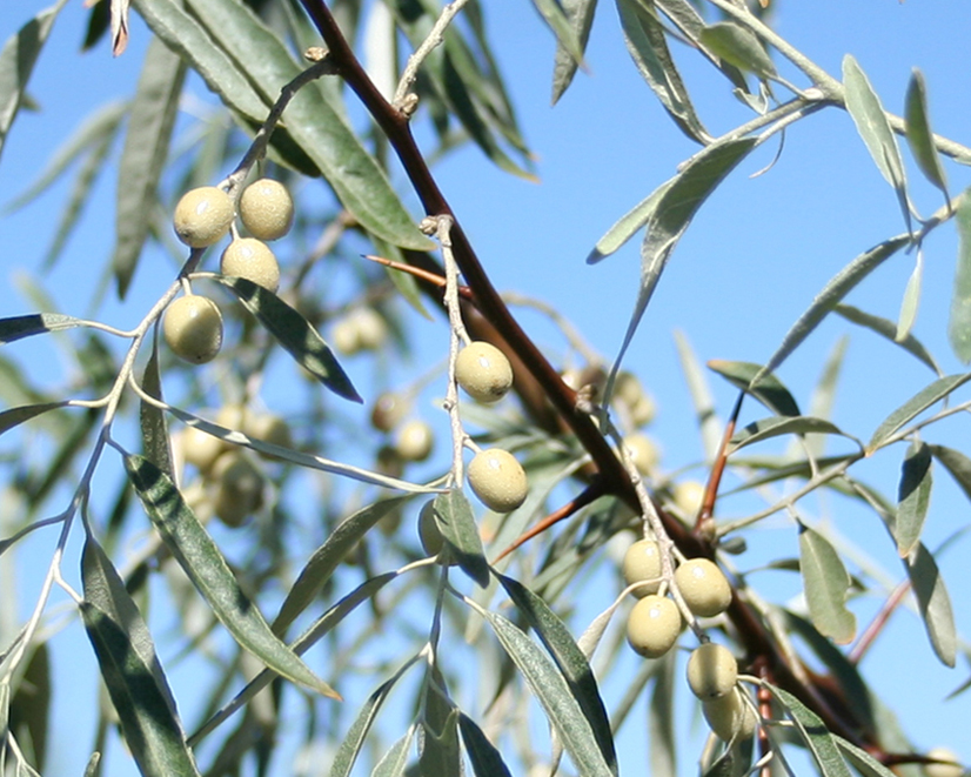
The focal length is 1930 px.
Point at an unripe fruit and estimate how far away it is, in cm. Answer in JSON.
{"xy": [193, 328], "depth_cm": 32.1}
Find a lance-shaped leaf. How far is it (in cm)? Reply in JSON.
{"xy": [145, 155], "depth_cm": 45.4}
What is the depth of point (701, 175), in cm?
31.3
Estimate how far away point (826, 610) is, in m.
0.365
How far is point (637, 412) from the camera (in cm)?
61.2
